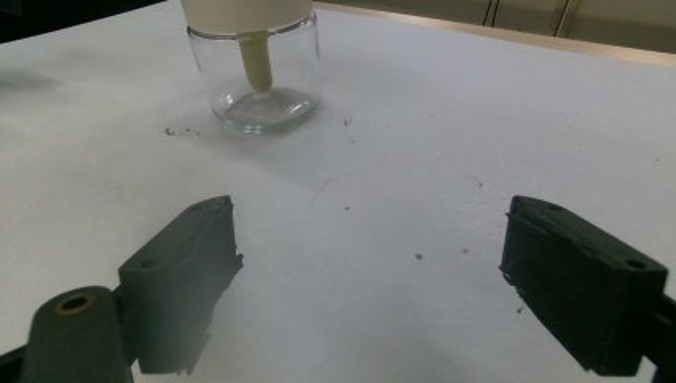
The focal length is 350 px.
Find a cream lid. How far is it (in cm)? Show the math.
Pixel: (214, 16)
Edge pixels: (185, 17), (305, 17)
Apparent size = 305 - 185 = 120 px
Physical size ~ 7.1 cm
Depth = focal length * physical size / apparent size = 350 * 7.1 / 120 = 20.7 cm
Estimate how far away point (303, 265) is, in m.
0.161
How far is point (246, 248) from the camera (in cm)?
17.1
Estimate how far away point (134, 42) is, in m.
0.409
